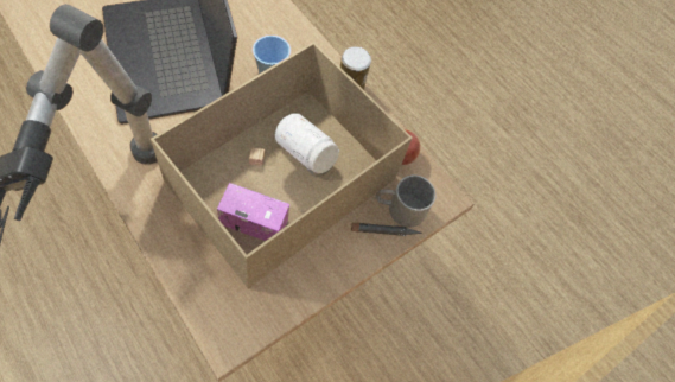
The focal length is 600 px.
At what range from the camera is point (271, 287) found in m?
1.175

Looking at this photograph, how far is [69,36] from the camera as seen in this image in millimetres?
840

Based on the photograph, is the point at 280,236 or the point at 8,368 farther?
the point at 8,368

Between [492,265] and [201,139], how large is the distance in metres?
1.162

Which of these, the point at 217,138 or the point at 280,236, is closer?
the point at 280,236

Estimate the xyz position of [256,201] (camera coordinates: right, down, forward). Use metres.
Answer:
(-0.159, 0.020, 1.169)

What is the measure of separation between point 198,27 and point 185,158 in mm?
389

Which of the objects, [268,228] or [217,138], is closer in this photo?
[268,228]

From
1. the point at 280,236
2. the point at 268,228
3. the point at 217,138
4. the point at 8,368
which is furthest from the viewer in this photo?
the point at 8,368

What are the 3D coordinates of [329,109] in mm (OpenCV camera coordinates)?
(-19, -187, 1366)

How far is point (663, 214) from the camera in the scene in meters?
2.162

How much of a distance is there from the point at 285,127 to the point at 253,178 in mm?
153

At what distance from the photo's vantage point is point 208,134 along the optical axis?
1.227 m

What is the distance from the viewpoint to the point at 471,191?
6.952ft

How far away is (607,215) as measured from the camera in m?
2.136

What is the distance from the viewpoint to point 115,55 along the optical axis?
1372 mm

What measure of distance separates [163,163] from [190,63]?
13.68 inches

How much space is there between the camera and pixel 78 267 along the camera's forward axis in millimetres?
1840

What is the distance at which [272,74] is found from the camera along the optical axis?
4.011 feet

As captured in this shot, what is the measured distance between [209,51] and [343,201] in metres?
0.534

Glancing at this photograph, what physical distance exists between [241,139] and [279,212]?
0.790 ft

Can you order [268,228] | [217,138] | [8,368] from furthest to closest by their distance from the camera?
1. [8,368]
2. [217,138]
3. [268,228]

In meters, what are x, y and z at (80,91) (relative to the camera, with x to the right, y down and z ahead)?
(-0.590, -0.226, 1.329)
